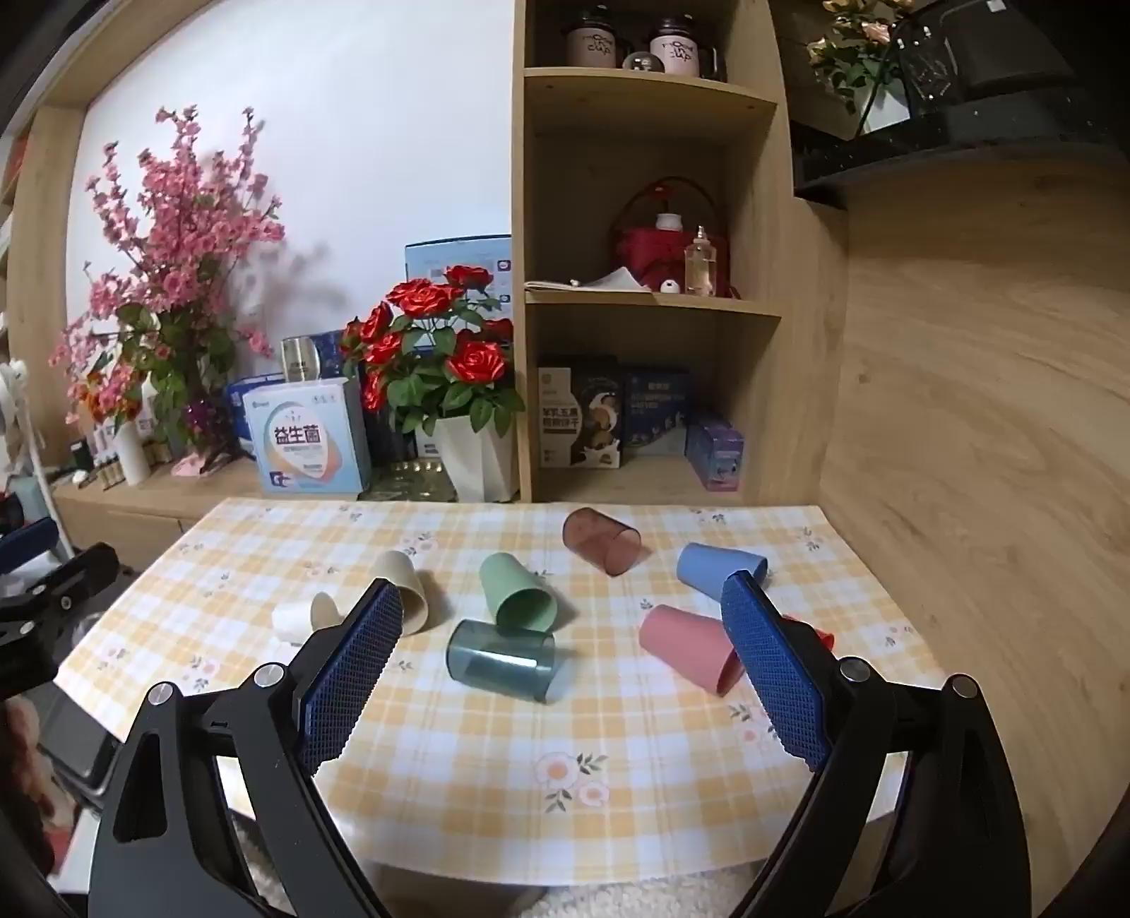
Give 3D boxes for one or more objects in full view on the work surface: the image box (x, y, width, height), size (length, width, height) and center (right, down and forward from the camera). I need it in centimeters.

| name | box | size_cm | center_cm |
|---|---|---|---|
| dark green transparent cup | [446, 620, 110, 83] | [9.8, 4.6, 6.5] | [-6.0, 20.3, 37.8] |

